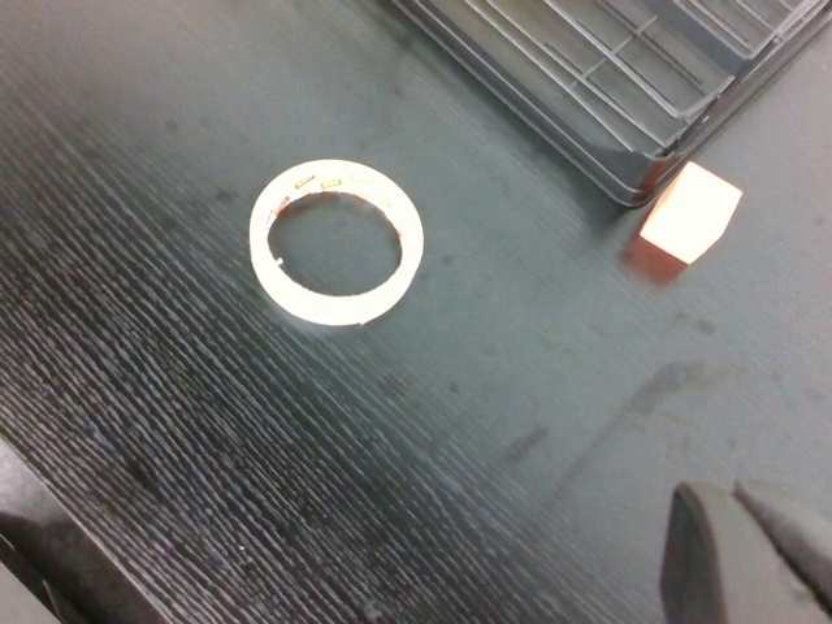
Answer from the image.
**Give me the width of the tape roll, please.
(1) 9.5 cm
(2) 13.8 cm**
(1) 9.5 cm

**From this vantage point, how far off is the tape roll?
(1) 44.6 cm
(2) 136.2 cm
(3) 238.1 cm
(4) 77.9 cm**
(1) 44.6 cm

